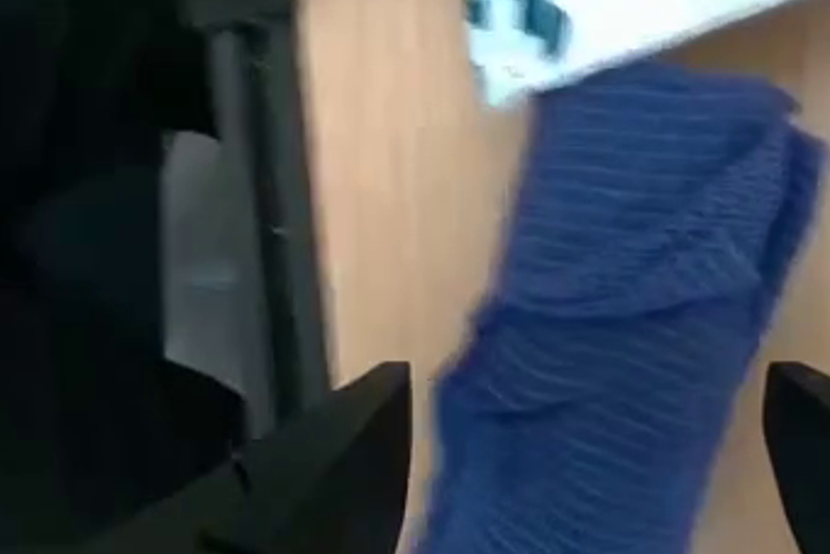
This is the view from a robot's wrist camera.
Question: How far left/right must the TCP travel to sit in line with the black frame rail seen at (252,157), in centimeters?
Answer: 6.1 centimeters left

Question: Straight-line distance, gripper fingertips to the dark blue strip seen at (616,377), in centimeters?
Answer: About 0.5 centimeters

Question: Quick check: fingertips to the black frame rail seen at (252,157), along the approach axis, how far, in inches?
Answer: About 2.2 inches

